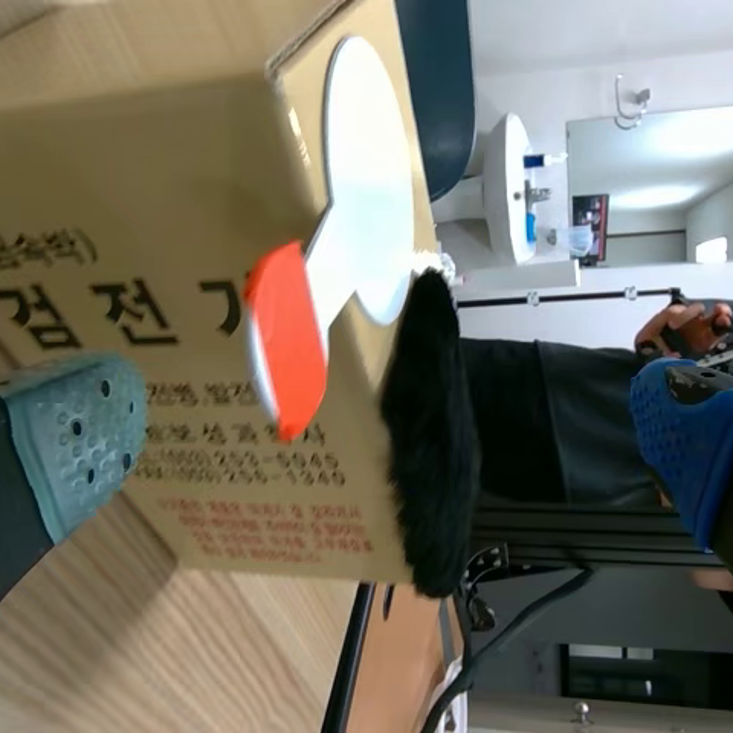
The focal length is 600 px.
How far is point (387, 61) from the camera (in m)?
0.167
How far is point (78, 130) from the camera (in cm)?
11.1
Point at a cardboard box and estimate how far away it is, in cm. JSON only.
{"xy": [135, 145], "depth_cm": 11.2}
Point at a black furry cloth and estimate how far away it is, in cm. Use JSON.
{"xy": [426, 405], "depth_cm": 16.7}
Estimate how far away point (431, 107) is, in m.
0.543
